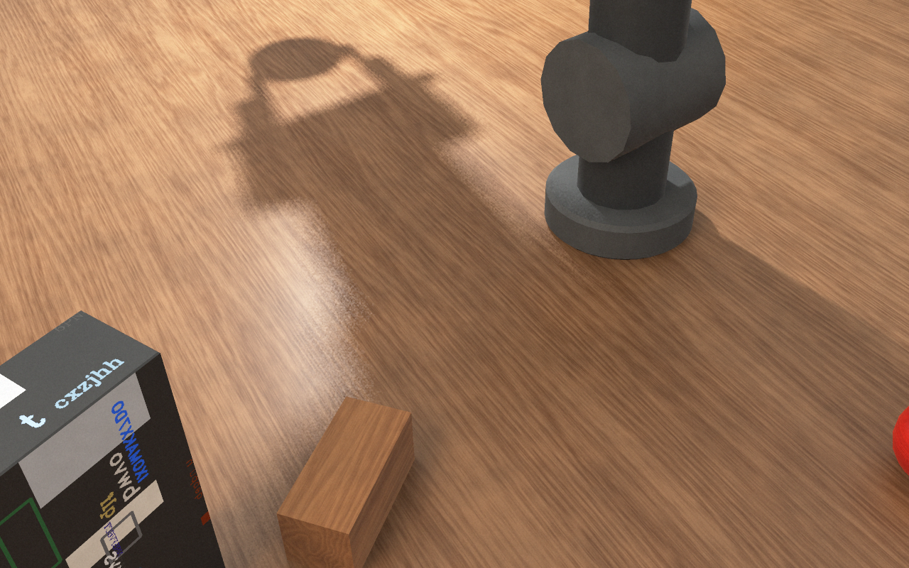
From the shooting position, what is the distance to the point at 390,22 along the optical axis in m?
1.178

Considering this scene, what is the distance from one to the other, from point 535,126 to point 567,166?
14.0 cm

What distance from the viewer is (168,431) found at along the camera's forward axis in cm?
45.7

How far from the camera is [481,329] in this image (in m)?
0.730

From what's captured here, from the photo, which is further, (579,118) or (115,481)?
(579,118)

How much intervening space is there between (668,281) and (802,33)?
1.731 feet

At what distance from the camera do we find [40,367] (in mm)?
426

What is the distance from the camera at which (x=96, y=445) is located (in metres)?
0.418

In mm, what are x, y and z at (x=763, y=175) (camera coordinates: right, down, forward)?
(293, -103, 890)

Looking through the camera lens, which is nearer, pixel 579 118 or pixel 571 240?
pixel 579 118

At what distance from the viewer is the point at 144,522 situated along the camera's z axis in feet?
1.525

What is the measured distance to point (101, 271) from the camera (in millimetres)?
797

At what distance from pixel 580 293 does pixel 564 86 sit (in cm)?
16.6

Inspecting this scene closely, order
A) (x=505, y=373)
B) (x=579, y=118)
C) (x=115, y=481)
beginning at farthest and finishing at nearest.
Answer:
(x=579, y=118) → (x=505, y=373) → (x=115, y=481)

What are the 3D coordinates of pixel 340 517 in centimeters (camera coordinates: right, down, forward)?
(-6.6, 13.4, 53.9)

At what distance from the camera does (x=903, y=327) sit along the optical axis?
0.722 meters

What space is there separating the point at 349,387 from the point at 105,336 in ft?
0.866

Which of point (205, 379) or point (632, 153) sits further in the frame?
point (632, 153)

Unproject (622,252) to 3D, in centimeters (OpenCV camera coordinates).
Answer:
(14.1, -2.6, 78.5)

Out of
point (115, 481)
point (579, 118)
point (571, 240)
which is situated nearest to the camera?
point (115, 481)

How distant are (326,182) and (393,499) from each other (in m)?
0.388

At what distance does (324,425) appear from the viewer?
2.152ft

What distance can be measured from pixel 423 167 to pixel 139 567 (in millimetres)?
525
